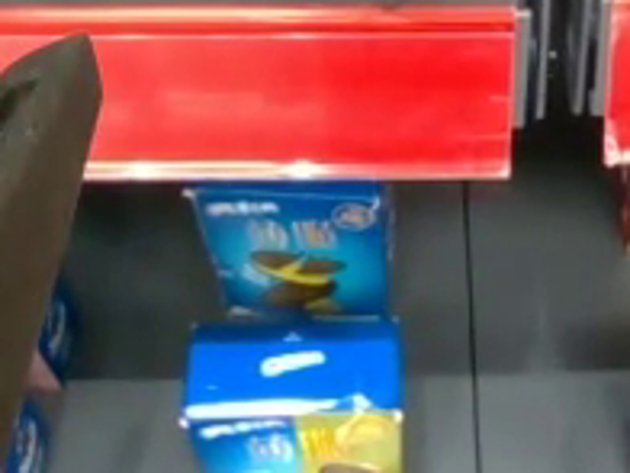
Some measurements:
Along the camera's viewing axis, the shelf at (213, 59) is 225 mm out.
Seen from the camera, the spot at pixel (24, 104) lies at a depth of 111 mm.
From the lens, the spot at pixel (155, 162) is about 242 mm away.
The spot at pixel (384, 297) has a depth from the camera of 590 mm.
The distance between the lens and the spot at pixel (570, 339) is 625 mm.
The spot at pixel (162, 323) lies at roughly 662 mm from the camera.
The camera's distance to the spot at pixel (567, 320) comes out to 631 mm.
